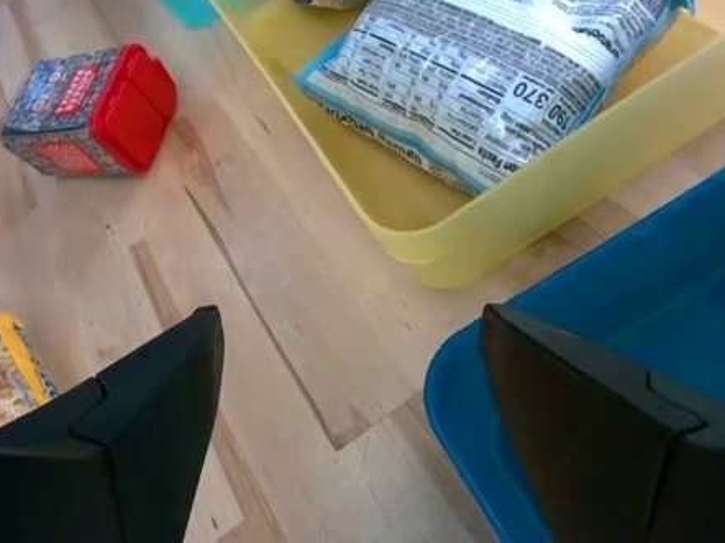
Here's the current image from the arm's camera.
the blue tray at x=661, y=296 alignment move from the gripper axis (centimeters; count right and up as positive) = (+10.7, -2.3)
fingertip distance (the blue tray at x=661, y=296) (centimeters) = 12.7
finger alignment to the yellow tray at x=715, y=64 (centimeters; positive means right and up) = (+11.4, +5.0)
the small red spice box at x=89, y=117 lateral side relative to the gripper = left
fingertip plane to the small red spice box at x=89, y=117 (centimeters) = 19.2
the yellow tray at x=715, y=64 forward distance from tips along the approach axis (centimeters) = 7.6
